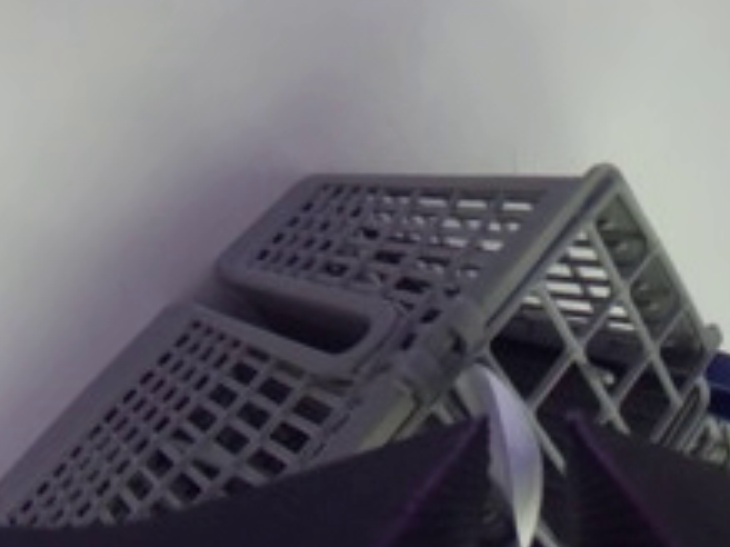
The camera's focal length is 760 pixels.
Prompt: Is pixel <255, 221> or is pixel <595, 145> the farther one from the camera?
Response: Pixel <595, 145>.

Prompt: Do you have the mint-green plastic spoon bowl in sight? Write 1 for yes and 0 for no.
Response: 0

